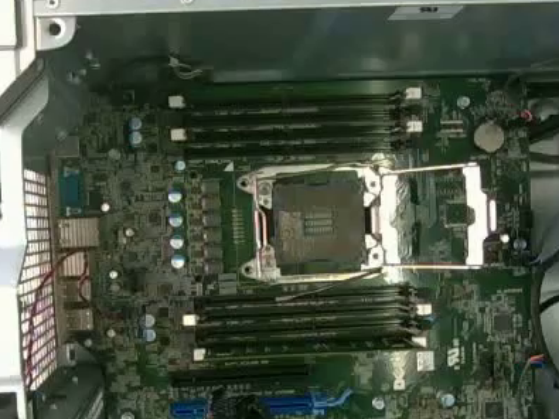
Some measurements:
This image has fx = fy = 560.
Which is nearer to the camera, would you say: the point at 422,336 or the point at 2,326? The point at 2,326 is the nearer one.
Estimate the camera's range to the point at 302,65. It's 0.337m away.
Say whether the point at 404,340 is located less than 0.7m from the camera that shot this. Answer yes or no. Yes.
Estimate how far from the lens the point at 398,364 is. 0.373m from the camera.
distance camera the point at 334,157 About 0.368m.
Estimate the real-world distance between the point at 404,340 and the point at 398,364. That's roughly 0.020m.
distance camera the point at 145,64 Close to 0.303m.
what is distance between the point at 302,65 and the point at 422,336 That's roughly 0.184m.
